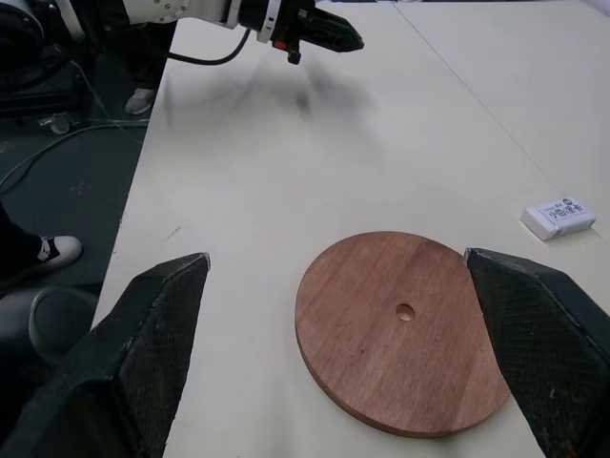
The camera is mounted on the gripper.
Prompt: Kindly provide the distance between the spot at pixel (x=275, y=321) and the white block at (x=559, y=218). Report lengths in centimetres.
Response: 25.2 cm

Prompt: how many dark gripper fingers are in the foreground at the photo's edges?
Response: There are two, one on the left and one on the right.

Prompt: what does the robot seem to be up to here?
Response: It looks like the gripper is open and lining up with a round wooden board, maybe to pick it up, but one frame doesn't confirm that.

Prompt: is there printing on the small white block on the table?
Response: Yes, dark printing.

